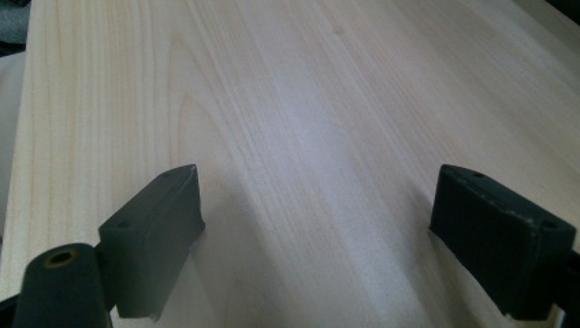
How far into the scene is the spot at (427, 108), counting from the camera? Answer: Somewhere near 12.6 cm.
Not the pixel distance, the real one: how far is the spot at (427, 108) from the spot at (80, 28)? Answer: It comes to 17.7 cm.
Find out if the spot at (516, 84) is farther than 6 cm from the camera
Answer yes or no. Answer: yes
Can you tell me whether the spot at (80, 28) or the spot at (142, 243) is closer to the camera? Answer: the spot at (142, 243)
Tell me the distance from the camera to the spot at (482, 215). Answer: Roughly 7.1 cm.
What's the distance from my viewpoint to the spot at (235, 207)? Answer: The spot at (235, 207) sits about 10.6 cm away.
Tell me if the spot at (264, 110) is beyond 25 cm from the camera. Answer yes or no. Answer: no
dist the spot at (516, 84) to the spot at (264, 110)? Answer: About 11.3 cm, straight-line.
